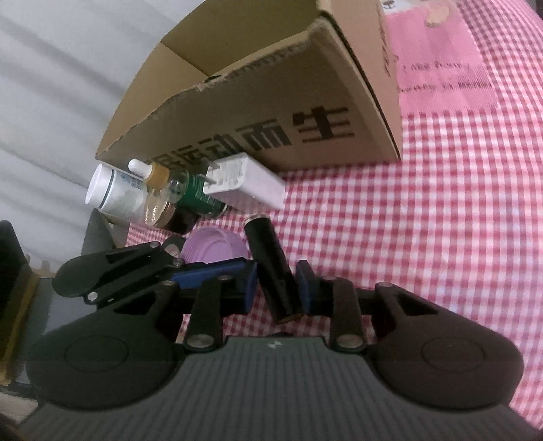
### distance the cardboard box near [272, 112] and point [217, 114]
1.3in

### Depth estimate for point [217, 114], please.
5.3in

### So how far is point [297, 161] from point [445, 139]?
4.2in

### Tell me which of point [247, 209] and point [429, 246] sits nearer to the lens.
Point [429, 246]

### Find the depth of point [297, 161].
7.1in

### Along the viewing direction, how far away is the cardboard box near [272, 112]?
4.9in

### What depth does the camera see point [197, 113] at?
5.3in

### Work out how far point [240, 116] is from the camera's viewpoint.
5.2in

